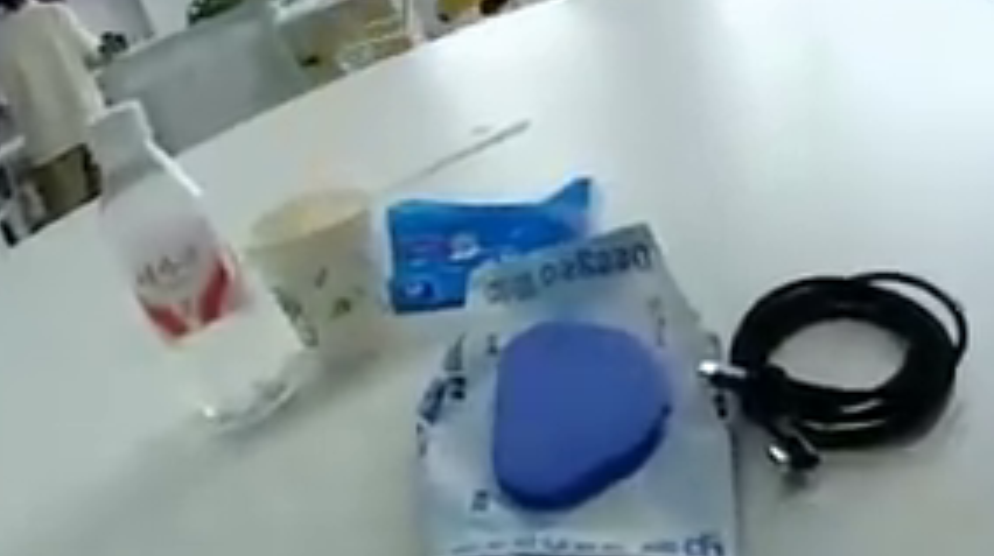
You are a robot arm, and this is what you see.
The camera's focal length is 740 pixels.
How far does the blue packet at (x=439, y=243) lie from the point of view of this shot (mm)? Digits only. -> 450
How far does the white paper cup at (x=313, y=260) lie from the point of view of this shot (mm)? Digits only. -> 365
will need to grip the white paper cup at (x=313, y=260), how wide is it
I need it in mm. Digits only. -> 56
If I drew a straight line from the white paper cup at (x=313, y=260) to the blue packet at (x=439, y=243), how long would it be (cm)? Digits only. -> 11.0
